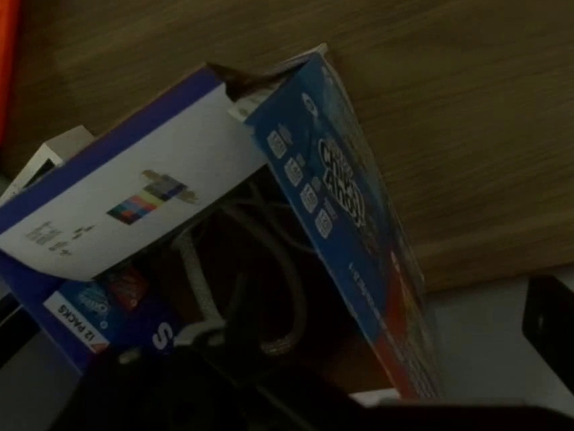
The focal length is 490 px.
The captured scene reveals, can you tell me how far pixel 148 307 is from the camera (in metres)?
0.33

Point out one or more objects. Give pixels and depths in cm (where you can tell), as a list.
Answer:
- ropes (198, 281)
- box (334, 181): 25.7 cm

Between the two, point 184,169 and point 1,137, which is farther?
point 1,137

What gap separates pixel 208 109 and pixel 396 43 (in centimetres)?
23.4

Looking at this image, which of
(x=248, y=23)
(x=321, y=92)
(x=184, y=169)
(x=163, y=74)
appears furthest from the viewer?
(x=163, y=74)

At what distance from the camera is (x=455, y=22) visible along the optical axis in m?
0.37

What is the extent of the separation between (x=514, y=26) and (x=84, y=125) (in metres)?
0.39

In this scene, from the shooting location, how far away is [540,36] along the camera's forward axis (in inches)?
14.40

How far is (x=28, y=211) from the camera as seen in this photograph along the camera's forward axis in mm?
247

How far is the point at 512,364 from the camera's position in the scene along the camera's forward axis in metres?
0.38

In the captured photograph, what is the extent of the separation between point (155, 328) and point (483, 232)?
0.30 metres

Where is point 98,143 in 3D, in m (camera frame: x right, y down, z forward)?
(-0.084, -0.032, 0.223)

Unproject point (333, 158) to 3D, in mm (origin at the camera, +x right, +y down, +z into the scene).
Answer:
(26, -32, 273)

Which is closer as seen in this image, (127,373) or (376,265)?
(127,373)

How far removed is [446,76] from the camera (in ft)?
1.29

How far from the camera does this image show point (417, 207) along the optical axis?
447 millimetres

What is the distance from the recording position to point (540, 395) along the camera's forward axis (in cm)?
34.9

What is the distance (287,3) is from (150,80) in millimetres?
143
